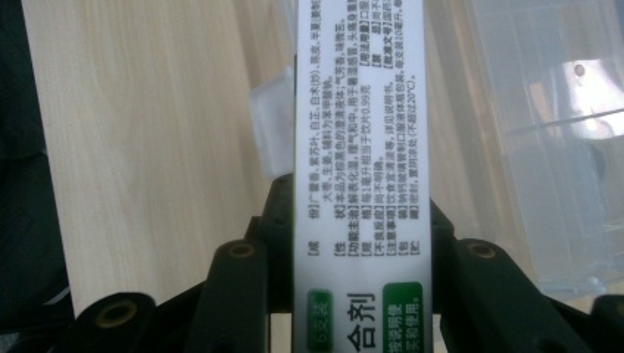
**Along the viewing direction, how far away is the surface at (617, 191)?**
about 33.9 centimeters

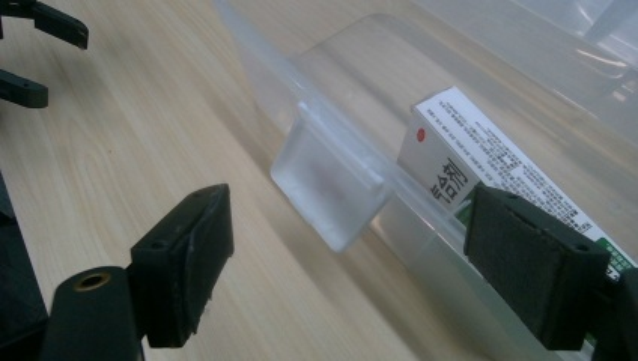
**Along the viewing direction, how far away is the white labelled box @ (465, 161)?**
about 15.1 centimeters

